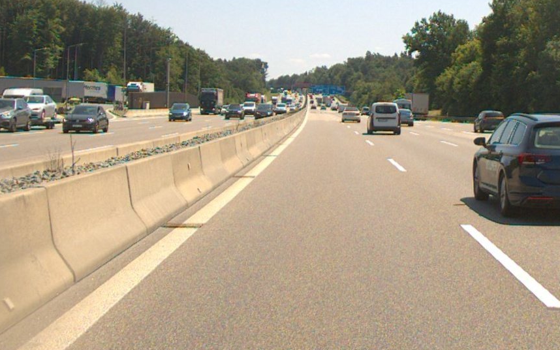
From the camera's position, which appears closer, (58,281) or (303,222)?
(58,281)

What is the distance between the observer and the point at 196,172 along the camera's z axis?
61.6 ft

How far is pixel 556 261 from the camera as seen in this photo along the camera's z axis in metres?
10.8

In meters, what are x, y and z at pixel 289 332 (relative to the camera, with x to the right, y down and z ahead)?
(0.07, 1.04, 7.40)

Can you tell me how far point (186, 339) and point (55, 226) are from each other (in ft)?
9.04

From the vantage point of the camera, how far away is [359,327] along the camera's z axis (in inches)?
298

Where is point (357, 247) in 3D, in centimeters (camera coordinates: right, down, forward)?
(87, 77, 1180)

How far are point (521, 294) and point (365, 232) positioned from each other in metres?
4.47

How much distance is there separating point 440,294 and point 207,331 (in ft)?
7.64

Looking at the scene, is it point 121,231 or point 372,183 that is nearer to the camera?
point 121,231

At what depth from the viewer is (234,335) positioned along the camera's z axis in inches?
288

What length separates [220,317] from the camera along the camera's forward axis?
7.99m

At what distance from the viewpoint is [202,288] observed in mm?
9210

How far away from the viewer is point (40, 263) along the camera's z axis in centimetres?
876

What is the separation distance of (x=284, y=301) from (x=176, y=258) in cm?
258

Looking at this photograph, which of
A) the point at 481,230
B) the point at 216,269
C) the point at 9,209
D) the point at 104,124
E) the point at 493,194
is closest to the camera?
the point at 9,209

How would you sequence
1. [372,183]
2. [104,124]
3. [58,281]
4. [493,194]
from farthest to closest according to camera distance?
[104,124] > [372,183] > [493,194] > [58,281]

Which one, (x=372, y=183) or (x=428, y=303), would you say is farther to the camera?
(x=372, y=183)

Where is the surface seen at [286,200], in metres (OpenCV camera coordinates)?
(0.12, 0.40, 18.11)

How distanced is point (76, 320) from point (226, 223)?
635cm

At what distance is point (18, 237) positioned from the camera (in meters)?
8.31

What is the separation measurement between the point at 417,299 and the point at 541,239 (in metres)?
4.41

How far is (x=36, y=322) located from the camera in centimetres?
779
